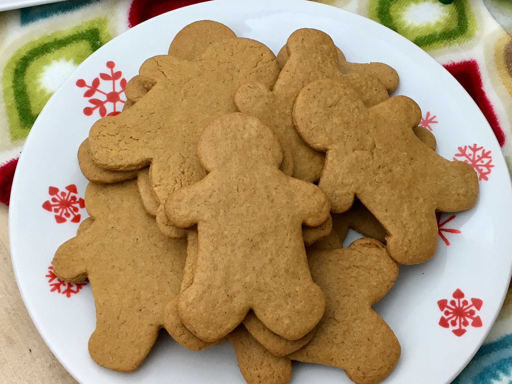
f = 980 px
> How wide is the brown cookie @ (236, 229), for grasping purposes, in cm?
It's about 7.0 centimetres across.
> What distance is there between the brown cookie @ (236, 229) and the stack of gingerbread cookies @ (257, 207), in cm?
About 1.4 centimetres, straight-line.
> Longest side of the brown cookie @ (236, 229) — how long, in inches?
Roughly 3.9 inches at its longest.
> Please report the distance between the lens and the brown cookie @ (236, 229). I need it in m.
Looks like 0.447 metres.
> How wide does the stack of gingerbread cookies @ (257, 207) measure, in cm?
Best guess: 20.5 centimetres.
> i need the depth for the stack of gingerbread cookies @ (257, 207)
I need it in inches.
Close to 17.7 inches.
